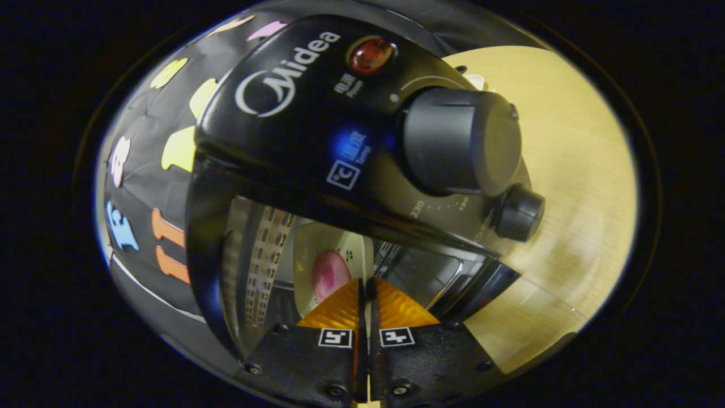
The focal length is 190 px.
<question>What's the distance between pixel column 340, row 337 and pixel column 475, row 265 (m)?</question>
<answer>0.114</answer>
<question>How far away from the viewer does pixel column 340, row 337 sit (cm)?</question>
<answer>6.1</answer>
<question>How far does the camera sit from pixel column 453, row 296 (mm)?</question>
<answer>126</answer>
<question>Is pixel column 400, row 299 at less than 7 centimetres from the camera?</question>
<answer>No.</answer>
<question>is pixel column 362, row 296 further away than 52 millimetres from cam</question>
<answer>Yes.</answer>
